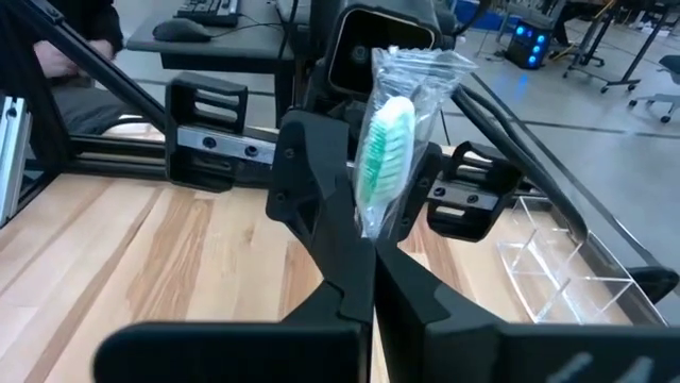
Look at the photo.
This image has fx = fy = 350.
Query: Is the surface at (350, 282) less than 0.04m out from the lens? Return a boolean.
Result: False
Query: How far away from the viewer does the surface at (542, 155) sit? A rough figure will do. Use a full sentence.
Result: The scene depth at the surface at (542, 155) is 2.7m.
Query: Between the surface at (28, 82) and the surface at (640, 161), which is nearer the lens? Use a full sentence.
Result: Comparing the surface at (640, 161) with the surface at (28, 82), the nearer to the camera is the surface at (28, 82).
Query: Quick one: depth of the surface at (201, 271)? A rough figure will do. Use a full sentence.
Result: The estimated depth of the surface at (201, 271) from the camera is 0.4m.
Query: Depth difference? the surface at (649, 95) vs. the surface at (573, 177). A rough figure will do. Use a full sentence.
Result: The depth of the surface at (649, 95) exceeds that of the surface at (573, 177) by 1.3m.
